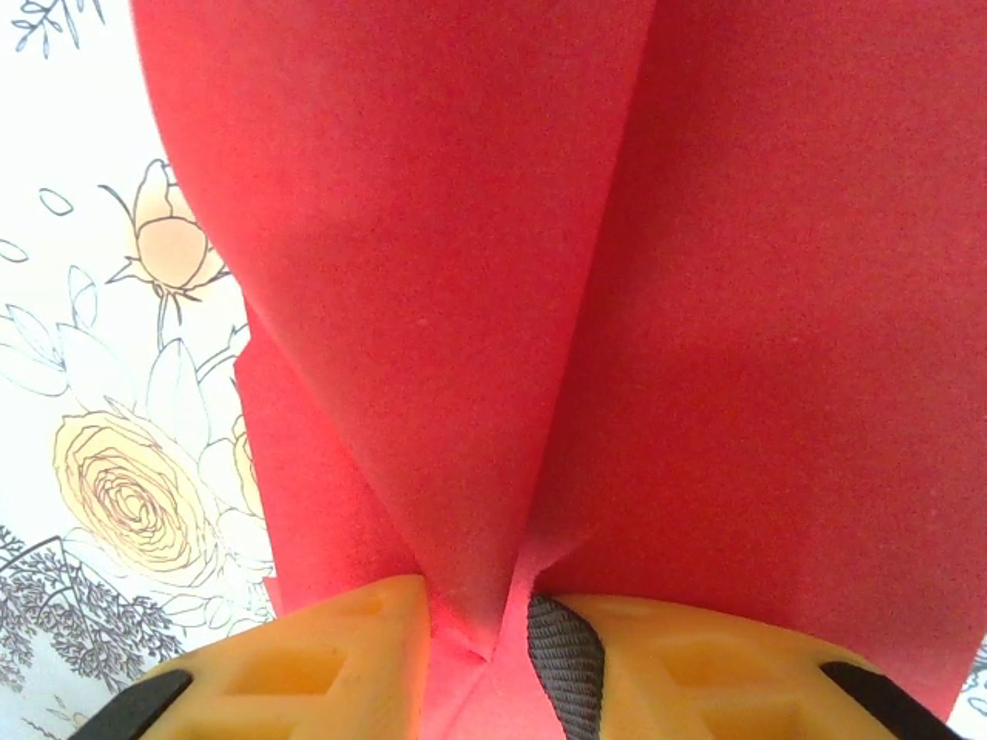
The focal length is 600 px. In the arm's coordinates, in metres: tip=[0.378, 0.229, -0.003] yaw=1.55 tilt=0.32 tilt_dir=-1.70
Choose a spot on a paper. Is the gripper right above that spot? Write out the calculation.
Paper: pixel (617, 278)
Going straight down, the gripper lands at: (505, 598)
Gap right in the picture ~ 0.014 m
Gap up in the picture ~ 0.052 m
Picture right, in the arm's axes = (cos(yaw), sin(yaw)) = (cos(1.55), sin(1.55)) = (0.021, 1.000)
Picture up, in the arm's axes = (-sin(yaw), cos(yaw)) = (-1.000, 0.021)
Move = gap right * picture right + gap up * picture up = 0.014 * (0.021, 1.000) + 0.052 * (-1.000, 0.021) = (-0.052, 0.015) m
New position = tip + move = (0.378, 0.229) + (-0.052, 0.015) = (0.326, 0.244) m
Distance to move = sqrt((-0.052)**2 + 0.015**2) = 0.054 m
Lined up (within 0.02 m)? 0.054 >= 0.02, so no
